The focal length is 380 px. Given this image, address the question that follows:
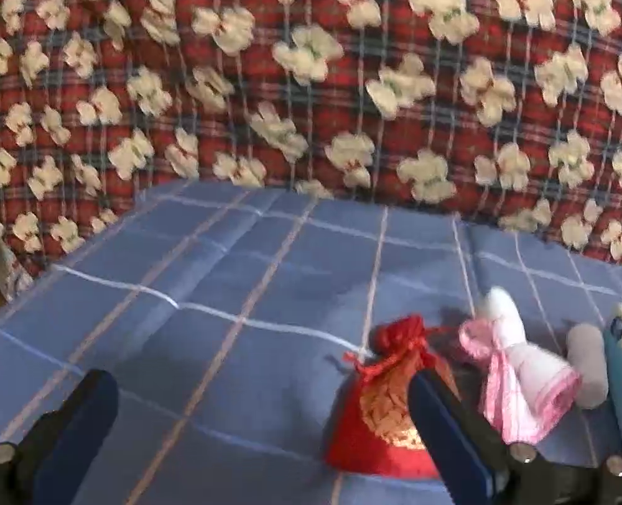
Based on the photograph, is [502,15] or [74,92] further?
[74,92]

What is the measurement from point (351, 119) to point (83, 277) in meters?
0.331

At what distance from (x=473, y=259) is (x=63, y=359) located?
15.26 inches

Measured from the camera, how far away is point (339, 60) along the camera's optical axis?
0.388 metres

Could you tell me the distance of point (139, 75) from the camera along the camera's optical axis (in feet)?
1.510

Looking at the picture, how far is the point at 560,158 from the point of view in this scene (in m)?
0.393

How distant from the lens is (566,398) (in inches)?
7.38

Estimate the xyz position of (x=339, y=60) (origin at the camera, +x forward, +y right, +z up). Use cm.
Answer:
(38.8, 3.8, 21.5)

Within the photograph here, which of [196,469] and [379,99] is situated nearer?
[196,469]

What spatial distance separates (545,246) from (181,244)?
17.74 inches

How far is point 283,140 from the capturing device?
0.464 m

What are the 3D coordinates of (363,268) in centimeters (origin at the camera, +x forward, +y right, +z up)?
(34.7, 4.8, -1.4)

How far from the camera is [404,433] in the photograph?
0.166 m

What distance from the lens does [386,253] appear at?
37.7 centimetres

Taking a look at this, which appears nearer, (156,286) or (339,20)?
(156,286)

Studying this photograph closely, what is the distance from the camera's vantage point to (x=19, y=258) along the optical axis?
595 millimetres

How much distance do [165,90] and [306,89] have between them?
0.205 metres

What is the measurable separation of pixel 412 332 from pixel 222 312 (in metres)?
0.135

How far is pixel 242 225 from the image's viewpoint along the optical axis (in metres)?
0.396

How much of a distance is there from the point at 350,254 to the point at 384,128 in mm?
162

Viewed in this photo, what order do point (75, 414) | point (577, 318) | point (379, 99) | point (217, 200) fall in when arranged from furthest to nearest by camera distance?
point (217, 200)
point (379, 99)
point (577, 318)
point (75, 414)

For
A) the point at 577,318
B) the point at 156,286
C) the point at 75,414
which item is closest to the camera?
the point at 75,414

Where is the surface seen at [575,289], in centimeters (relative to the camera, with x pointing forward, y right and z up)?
(36.3, 31.0, -3.8)
